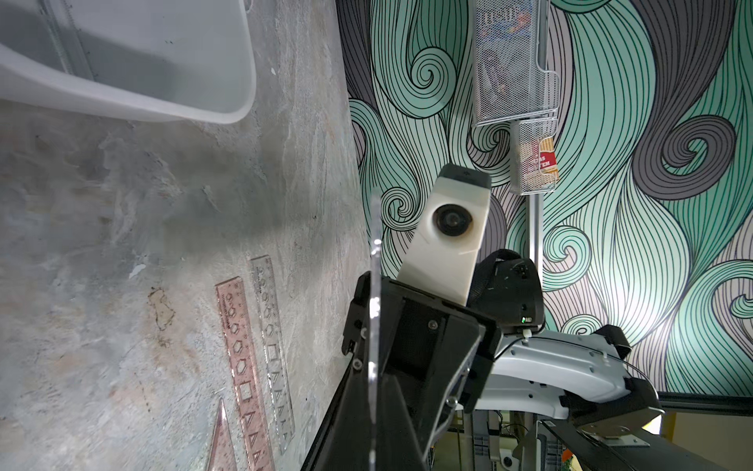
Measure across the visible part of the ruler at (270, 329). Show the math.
Physical span ~ 21.1 cm
Edge pixels: (260, 257), (287, 446)
Span in the image = sqrt((287 - 260)**2 + (446 - 257)**2) = 191 px
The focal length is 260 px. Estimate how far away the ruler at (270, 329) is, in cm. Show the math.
Distance from the camera = focal length * physical span / span in the image = 260 * 21.1 / 191 = 28.7 cm
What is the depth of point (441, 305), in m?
0.167
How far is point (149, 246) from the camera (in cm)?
18.1
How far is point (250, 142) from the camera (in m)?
0.287
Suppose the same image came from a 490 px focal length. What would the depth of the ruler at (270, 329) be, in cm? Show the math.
Distance from the camera = focal length * physical span / span in the image = 490 * 21.1 / 191 = 54.1 cm
